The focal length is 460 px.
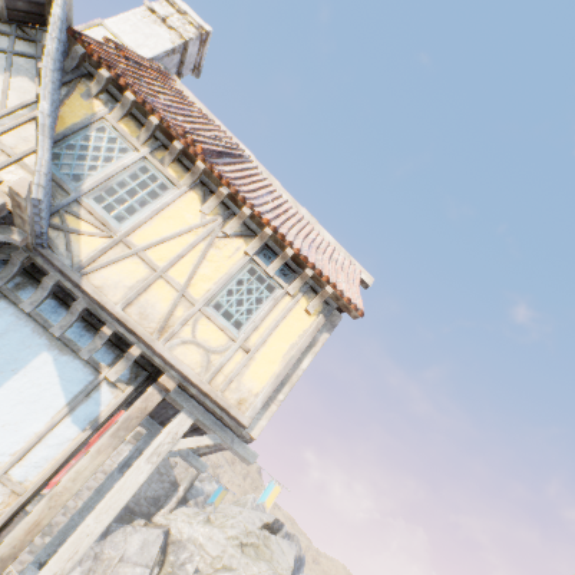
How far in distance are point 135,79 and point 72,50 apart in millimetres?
1129

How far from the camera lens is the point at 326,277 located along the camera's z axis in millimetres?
8513

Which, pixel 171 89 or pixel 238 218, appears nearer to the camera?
pixel 238 218

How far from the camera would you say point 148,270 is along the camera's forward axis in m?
7.59

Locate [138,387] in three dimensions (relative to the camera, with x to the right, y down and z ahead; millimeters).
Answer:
(-2281, 1604, 7415)

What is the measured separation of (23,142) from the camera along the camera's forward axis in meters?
7.22

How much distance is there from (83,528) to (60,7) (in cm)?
739

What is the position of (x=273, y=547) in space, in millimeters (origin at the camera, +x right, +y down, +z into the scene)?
(-1229, 25169, 43053)

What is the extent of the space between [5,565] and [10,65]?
6963 mm

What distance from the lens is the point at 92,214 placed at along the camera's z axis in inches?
296

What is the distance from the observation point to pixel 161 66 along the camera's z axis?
11724 mm

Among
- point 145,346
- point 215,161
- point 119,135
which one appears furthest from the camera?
point 215,161

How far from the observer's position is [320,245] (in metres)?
11.3

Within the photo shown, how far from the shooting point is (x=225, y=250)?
8.34 m

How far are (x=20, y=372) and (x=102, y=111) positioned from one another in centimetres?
440

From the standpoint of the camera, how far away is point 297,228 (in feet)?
35.4

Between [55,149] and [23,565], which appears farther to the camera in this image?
[23,565]

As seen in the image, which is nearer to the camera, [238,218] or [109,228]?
[109,228]

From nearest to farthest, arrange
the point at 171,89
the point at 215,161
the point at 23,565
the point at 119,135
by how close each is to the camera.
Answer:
the point at 119,135, the point at 215,161, the point at 171,89, the point at 23,565

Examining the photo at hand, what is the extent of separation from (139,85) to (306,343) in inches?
220

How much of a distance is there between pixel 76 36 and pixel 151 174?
235cm

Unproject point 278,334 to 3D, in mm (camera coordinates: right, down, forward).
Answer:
(-108, 866, 8150)

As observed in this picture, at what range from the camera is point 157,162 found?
27.5 ft
